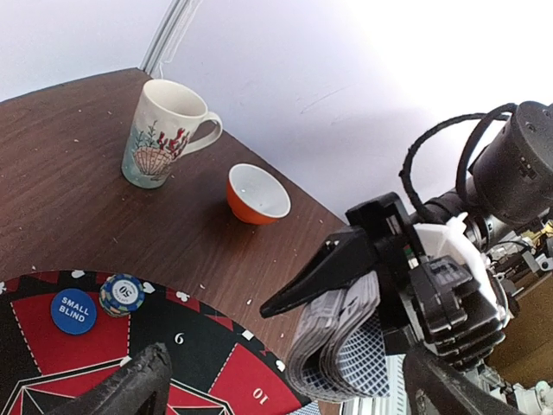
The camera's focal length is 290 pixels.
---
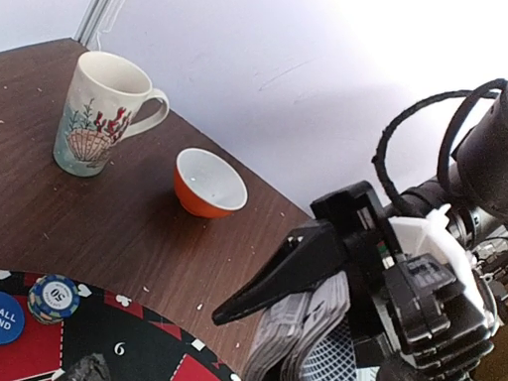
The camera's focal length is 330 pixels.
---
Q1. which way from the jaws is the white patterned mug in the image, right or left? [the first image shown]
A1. left

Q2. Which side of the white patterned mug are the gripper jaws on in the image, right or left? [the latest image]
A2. right

